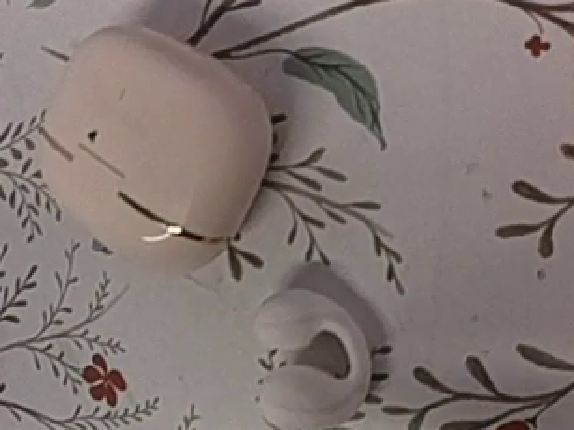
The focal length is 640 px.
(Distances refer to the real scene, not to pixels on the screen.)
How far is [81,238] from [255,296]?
53 mm

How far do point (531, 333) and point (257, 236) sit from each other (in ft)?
0.195

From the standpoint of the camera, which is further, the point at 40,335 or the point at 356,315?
the point at 40,335

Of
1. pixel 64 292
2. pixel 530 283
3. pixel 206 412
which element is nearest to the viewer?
pixel 530 283

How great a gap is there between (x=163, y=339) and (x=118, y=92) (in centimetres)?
6.0

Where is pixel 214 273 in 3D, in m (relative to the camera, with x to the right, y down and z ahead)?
(-0.016, 0.013, 0.140)

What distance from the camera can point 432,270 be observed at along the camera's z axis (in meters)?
0.117

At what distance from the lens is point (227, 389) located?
0.460 feet

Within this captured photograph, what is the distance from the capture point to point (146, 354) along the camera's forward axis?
15.1cm

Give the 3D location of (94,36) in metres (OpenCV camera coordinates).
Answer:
(-0.041, -0.039, 0.129)

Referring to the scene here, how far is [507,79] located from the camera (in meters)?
0.109

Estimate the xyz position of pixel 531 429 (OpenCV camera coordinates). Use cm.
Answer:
(4.6, 4.0, 10.9)

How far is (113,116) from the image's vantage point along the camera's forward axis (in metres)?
0.121

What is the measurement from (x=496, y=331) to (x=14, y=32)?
0.151m

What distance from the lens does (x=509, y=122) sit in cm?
11.0

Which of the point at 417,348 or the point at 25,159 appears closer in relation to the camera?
the point at 417,348

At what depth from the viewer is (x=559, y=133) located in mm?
105

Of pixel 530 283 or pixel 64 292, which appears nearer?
pixel 530 283

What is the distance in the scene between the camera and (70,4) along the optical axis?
0.521 feet

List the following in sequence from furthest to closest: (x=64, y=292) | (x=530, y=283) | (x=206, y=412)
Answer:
(x=64, y=292)
(x=206, y=412)
(x=530, y=283)

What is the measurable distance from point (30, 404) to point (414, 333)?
11.9 centimetres

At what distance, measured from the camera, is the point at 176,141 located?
0.116m

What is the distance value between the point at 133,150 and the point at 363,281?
5.1 centimetres
